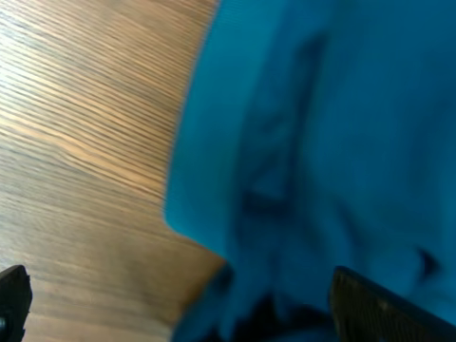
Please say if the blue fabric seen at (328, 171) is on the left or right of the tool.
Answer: right
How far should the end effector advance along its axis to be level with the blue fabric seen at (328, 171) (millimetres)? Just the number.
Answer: 67
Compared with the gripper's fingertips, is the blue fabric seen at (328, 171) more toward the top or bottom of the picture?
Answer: top
